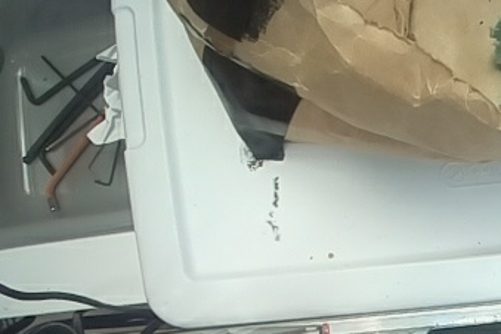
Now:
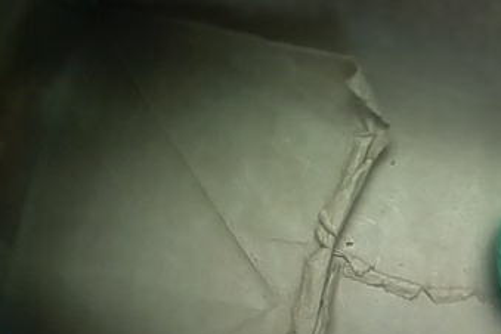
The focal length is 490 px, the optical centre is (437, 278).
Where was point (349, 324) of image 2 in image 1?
out of view
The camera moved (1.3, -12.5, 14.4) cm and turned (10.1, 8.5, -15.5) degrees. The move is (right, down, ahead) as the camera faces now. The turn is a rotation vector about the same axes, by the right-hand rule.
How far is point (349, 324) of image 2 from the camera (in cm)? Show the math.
In image 1: out of view, so can't triangulate
Estimated depth ≈ 14.2 cm
